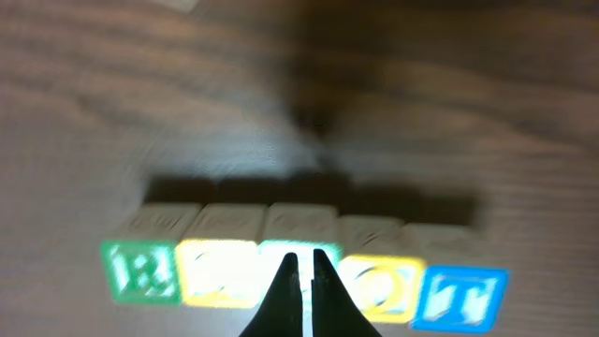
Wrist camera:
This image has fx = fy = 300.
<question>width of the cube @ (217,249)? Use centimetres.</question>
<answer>3.0</answer>
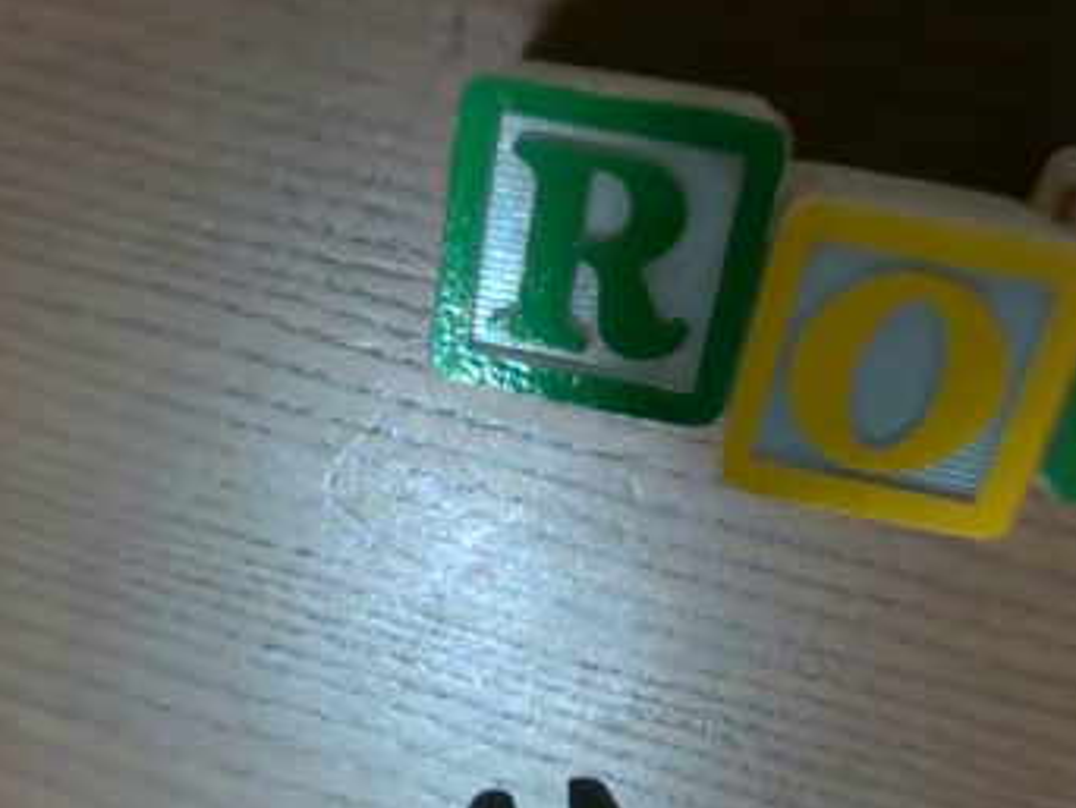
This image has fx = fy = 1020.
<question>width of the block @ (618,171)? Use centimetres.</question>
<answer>2.9</answer>
